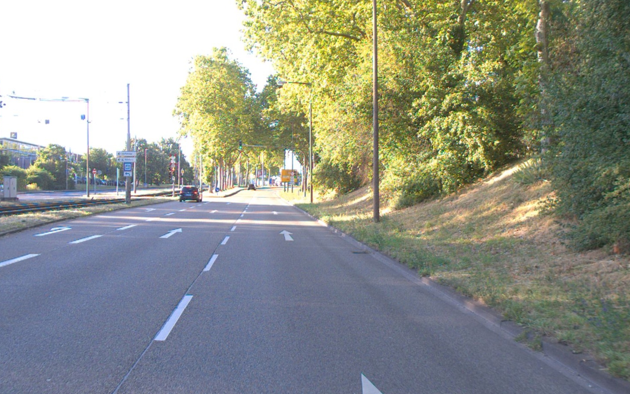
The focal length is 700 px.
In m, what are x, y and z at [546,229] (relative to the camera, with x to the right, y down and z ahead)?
(4.96, 0.66, 15.21)

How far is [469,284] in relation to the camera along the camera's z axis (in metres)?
10.4

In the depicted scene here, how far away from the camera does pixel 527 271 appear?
1158 cm

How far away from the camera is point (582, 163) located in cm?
1110

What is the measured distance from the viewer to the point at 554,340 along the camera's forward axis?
6922 millimetres

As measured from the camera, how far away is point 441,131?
28156mm

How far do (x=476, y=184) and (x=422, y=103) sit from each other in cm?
418

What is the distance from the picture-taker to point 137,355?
21.1 ft

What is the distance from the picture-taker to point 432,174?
27.2 meters

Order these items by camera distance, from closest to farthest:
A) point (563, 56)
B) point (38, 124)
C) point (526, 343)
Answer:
point (526, 343) → point (563, 56) → point (38, 124)

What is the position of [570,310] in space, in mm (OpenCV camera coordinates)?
(2947, 1244, 8220)

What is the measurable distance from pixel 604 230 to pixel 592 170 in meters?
0.91

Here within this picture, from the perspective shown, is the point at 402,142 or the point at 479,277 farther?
the point at 402,142

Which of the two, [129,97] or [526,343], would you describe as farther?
[129,97]

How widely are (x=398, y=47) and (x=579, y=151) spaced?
17.6 metres

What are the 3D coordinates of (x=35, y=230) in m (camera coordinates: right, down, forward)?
(-9.37, 1.08, 23.07)

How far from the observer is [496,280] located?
10.4 m

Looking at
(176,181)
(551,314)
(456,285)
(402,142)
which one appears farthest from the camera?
(176,181)

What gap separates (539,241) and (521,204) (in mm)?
4938

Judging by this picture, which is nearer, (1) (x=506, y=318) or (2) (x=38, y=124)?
(1) (x=506, y=318)

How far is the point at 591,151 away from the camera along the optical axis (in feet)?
40.4

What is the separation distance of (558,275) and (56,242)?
13450mm

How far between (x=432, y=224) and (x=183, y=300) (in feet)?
43.3
